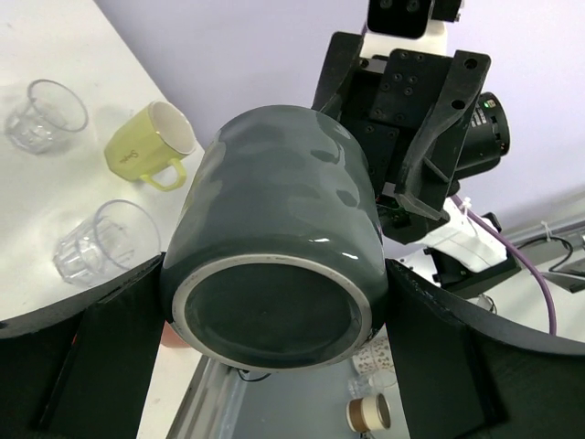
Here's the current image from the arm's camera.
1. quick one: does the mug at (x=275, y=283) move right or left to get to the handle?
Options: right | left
left
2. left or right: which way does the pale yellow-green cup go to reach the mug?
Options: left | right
right
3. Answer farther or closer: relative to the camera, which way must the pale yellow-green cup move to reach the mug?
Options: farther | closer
closer
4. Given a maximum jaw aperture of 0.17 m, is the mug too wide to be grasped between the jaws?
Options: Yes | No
No
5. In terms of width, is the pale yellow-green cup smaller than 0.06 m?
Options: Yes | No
No
